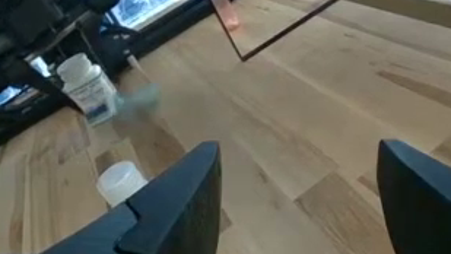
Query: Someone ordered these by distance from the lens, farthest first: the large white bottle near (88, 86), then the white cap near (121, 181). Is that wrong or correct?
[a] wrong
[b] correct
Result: b
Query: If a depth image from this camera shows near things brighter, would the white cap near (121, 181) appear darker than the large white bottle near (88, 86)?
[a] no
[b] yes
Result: a
